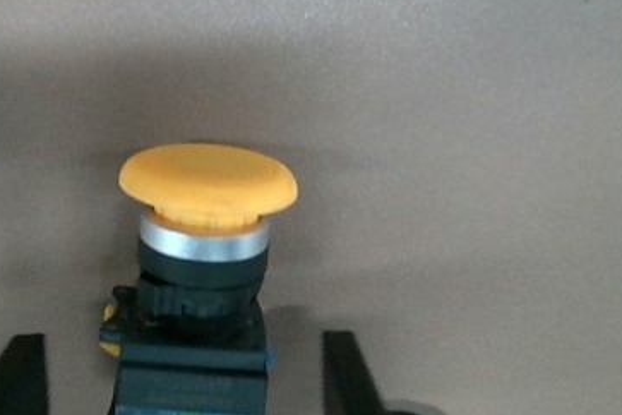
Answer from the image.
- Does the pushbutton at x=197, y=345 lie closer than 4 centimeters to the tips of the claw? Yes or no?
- Yes.
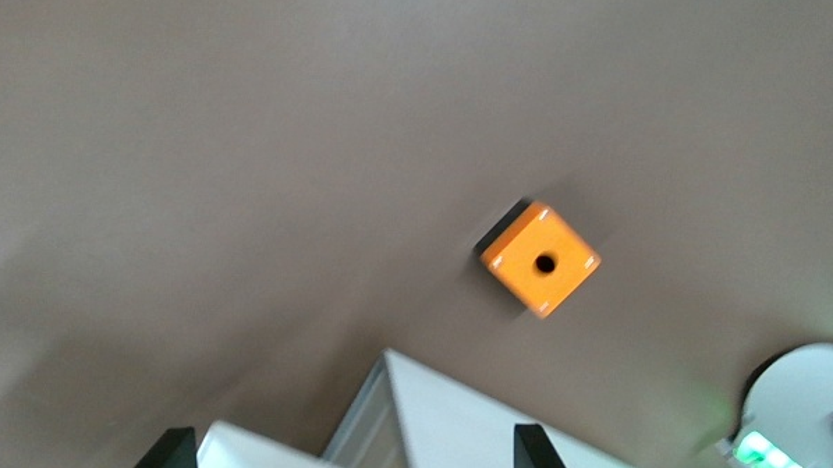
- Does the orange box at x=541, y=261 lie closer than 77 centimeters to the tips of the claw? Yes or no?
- Yes.
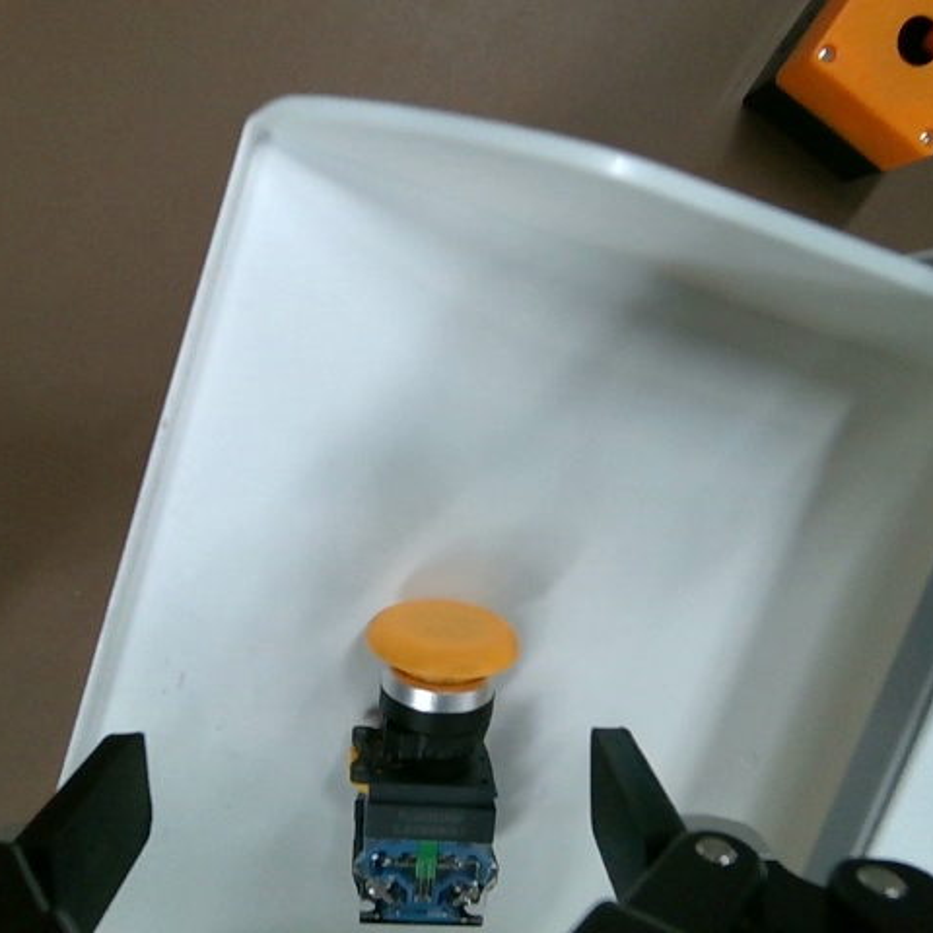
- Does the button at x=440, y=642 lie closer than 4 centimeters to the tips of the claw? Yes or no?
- Yes.
